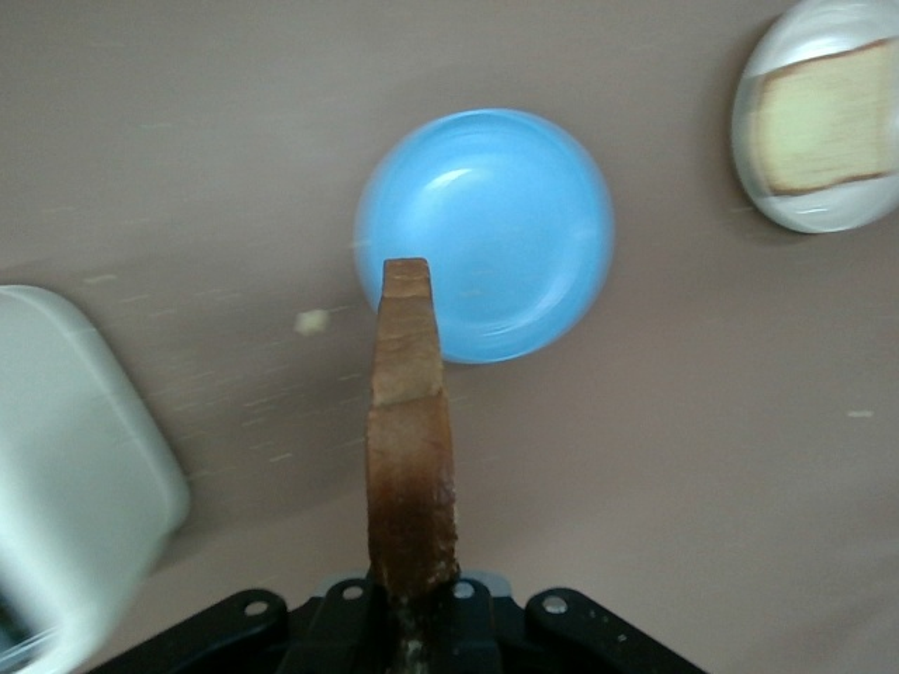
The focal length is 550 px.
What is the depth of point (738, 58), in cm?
45.5
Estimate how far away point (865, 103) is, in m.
0.460
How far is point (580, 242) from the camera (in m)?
0.456
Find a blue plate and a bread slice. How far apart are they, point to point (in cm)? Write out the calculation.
Blue plate: pixel (492, 195), depth ≈ 43.8 cm
Bread slice: pixel (822, 132), depth ≈ 46.1 cm
Gap in the image plane ≈ 29.0 cm
Depth gap = 46.1 - 43.8 = 2.3 cm
Total distance = sqrt(gap in the image plane^2 + depth gap^2) = sqrt(29.0^2 + 2.3^2) = 29.1 cm
